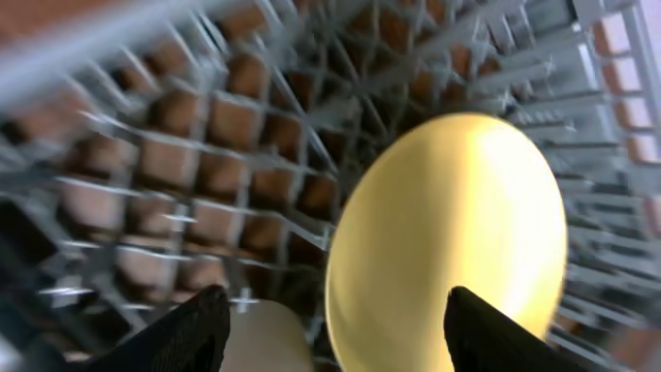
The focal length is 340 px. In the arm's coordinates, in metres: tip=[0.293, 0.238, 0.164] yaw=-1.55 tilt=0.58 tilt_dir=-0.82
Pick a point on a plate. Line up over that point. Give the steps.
Plate: at (454, 227)
Spot straight below the gripper: (231, 215)
Offset right in the image ≈ 0.137 m
Offset up in the image ≈ -0.006 m
Image right, in the arm's axes = (cos(yaw), sin(yaw)) = (cos(-1.55), sin(-1.55)) = (0.021, -1.000)
Image up, in the arm's axes = (-sin(yaw), cos(yaw)) = (1.000, 0.021)
Move = offset right * image right + offset up * image up = 0.137 * (0.021, -1.000) + (-0.006) * (1.000, 0.021) = (-0.003, -0.137) m
Goal = tip + move = (0.293, 0.238) + (-0.003, -0.137) = (0.290, 0.101) m
Distance to move = sqrt((-0.003)^2 + (-0.137)^2) = 0.137 m
Lined up already (within 0.02 m)? 0.137 >= 0.02, so no
